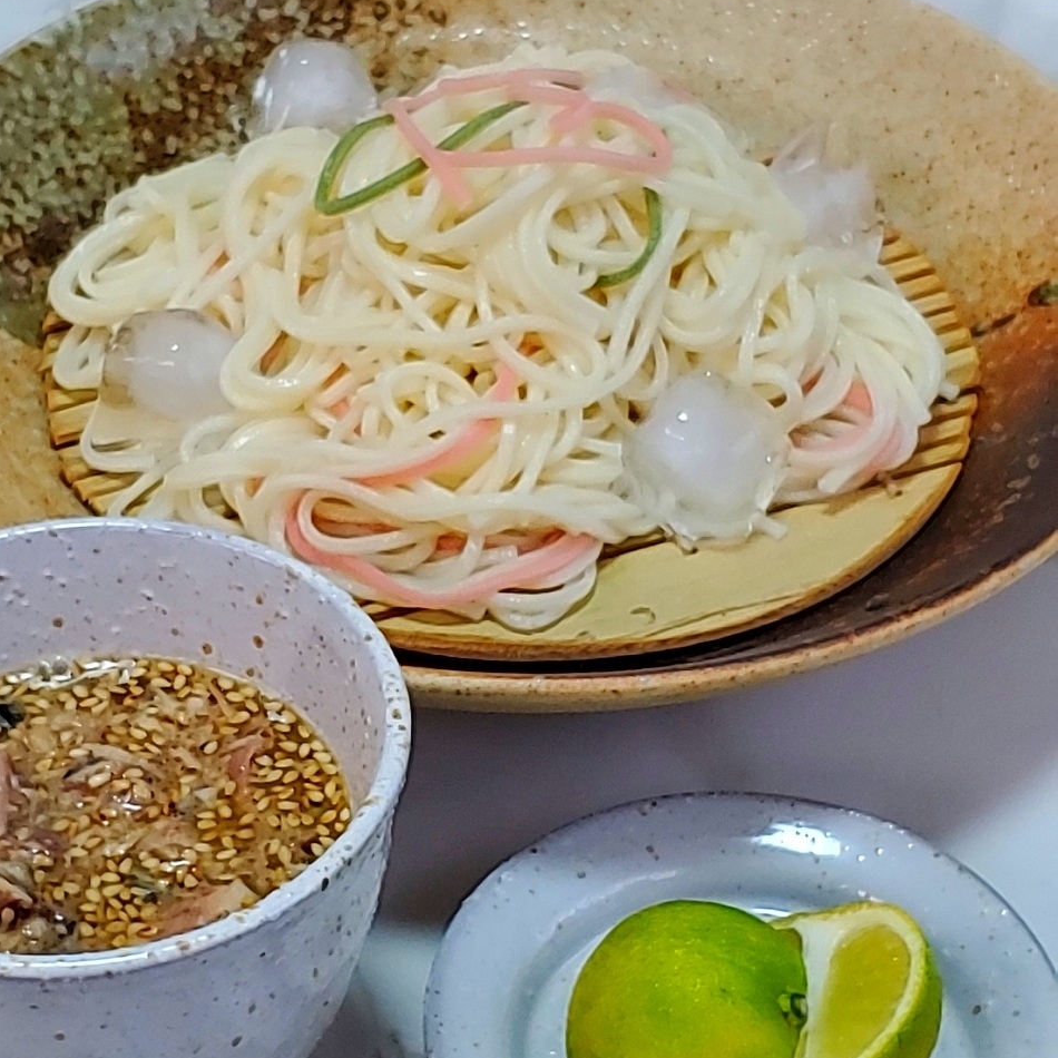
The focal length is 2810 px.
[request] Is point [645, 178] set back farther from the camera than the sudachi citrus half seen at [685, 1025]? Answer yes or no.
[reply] yes
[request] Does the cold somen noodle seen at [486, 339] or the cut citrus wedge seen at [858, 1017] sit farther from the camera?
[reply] the cold somen noodle
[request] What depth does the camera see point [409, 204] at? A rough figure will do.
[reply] roughly 54 centimetres
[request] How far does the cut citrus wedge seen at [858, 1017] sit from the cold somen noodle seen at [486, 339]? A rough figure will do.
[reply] roughly 16 centimetres
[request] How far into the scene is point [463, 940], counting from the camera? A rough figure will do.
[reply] roughly 45 centimetres
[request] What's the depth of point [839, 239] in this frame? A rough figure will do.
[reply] roughly 56 centimetres
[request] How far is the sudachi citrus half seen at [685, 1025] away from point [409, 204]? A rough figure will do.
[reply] roughly 19 centimetres
